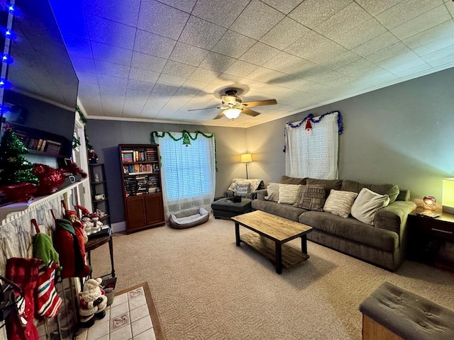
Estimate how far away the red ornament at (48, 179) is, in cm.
89.8
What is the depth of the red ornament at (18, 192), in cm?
70.3
